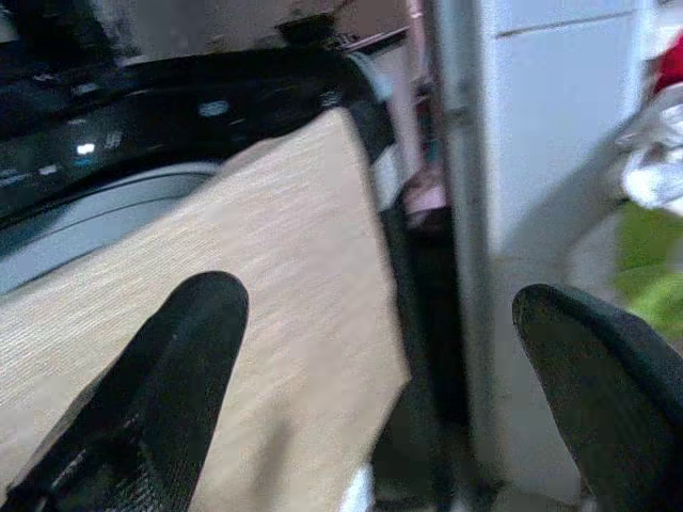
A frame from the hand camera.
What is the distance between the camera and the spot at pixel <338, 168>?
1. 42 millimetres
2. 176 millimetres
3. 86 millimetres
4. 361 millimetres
4.
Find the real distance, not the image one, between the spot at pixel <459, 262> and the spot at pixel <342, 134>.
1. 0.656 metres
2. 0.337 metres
2.
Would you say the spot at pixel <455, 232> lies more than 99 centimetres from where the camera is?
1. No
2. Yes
1.
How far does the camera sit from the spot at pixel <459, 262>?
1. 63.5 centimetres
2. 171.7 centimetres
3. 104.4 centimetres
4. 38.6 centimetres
1.
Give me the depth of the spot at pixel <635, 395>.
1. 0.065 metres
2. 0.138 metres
1.
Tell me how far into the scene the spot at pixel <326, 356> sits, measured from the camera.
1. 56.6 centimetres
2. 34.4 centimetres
2.
